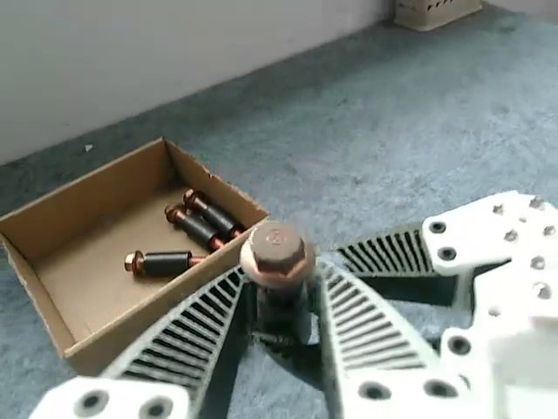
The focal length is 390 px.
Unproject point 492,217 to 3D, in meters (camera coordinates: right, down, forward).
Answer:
(0.064, 0.003, 0.118)

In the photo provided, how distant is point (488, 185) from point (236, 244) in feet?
0.778

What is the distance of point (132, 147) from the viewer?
437 millimetres

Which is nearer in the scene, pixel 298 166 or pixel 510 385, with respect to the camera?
pixel 510 385

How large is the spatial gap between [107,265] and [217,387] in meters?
0.264

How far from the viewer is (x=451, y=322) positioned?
264 millimetres

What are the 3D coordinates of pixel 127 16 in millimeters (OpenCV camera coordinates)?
(-159, -203, 415)

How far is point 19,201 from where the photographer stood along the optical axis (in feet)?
1.274

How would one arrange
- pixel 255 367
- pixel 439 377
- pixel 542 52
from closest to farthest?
pixel 439 377 < pixel 255 367 < pixel 542 52

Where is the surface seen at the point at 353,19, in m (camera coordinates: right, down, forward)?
(0.110, -0.278, 0.581)

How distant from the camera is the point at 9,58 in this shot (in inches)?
15.01

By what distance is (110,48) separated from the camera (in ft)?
1.396

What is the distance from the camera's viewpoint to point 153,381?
82 millimetres

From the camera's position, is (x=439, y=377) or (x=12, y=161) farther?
(x=12, y=161)

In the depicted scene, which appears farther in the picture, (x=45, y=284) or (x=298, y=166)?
(x=298, y=166)

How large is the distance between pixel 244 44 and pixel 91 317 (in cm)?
37.7

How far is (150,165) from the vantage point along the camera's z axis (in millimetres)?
360

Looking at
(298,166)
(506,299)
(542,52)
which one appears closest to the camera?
(506,299)

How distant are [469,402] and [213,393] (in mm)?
50

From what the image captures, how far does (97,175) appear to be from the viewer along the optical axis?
33.0cm

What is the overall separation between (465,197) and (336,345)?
0.979 feet

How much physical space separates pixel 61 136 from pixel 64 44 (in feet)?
0.339

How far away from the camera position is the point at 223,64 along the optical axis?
510 mm
